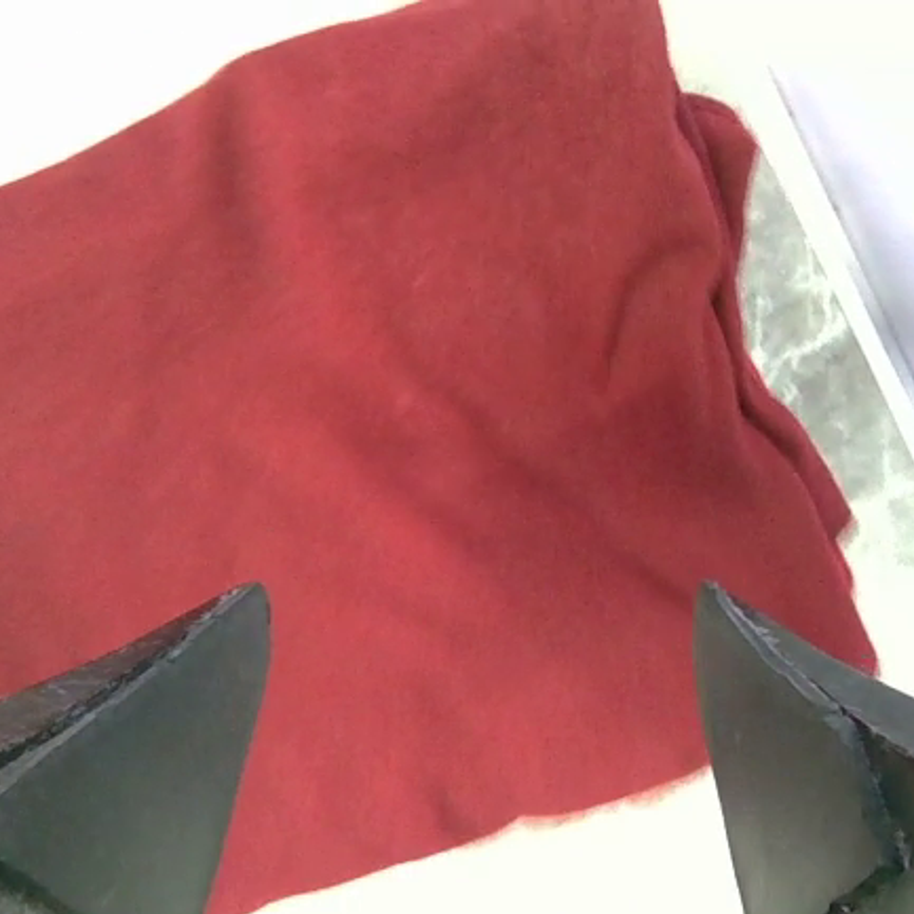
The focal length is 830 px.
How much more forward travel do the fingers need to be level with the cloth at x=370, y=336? 10.5 cm
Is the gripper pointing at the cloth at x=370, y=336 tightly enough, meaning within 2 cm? no
